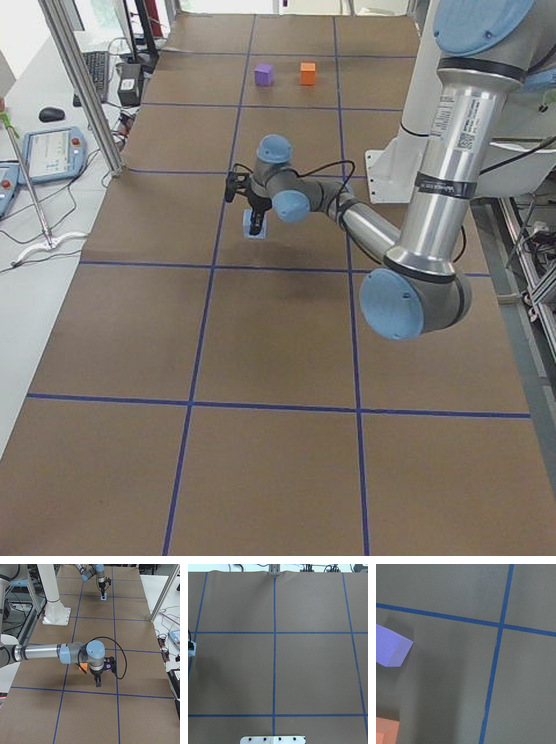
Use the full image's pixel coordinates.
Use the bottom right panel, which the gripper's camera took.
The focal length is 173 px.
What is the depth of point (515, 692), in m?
0.371
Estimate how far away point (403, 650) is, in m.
0.351
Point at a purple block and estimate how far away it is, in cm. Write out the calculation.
Location: (385, 650)
Edges: (377, 662), (394, 631)
Apparent size = √((394 - 377)² + (662 - 631)²) = 35 px
Actual size ≈ 6.4 cm
Distance = focal length · actual size / apparent size = 173 · 6.4 / 35 = 31.6 cm
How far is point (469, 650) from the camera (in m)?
0.377
